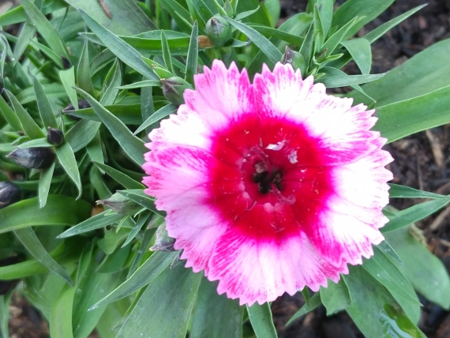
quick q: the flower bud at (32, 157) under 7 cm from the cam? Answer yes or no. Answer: no
